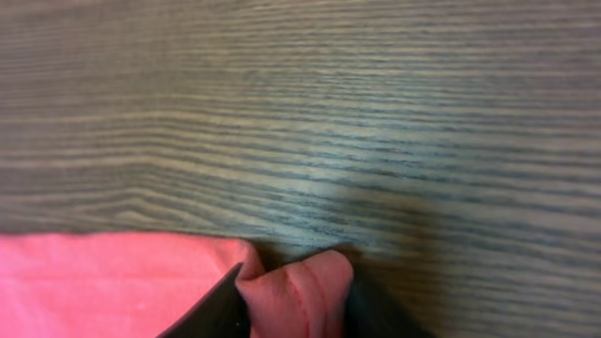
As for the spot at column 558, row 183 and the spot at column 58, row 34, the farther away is the spot at column 58, row 34.
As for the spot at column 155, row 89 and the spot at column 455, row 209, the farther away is the spot at column 155, row 89.
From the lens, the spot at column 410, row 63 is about 10.9cm away.
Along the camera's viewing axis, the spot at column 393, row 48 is 11.1cm out.
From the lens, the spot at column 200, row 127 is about 12.3cm away.
